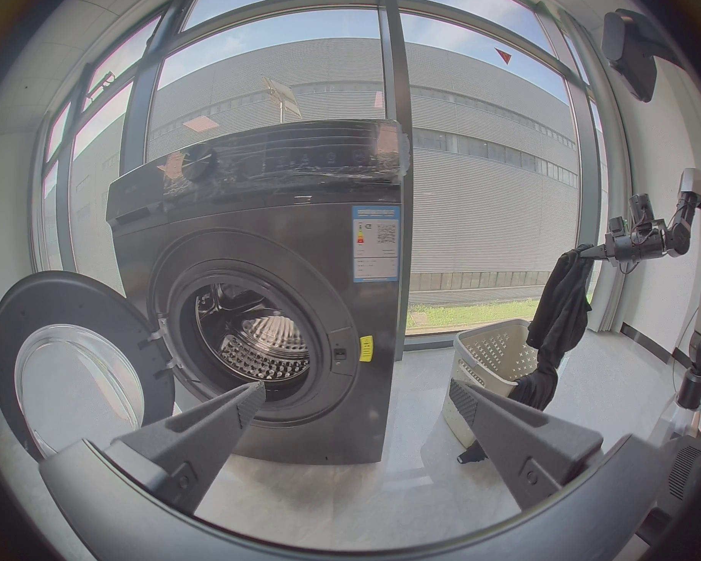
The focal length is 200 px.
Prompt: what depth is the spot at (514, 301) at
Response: I'd estimate 43.0 in.

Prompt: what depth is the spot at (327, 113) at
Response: I'd estimate 29.9 in.

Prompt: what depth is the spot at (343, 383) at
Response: I'd estimate 14.5 in.

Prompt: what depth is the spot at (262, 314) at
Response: I'd estimate 24.1 in.

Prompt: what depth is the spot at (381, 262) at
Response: I'd estimate 11.5 in.

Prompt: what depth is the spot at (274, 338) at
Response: I'd estimate 23.5 in.

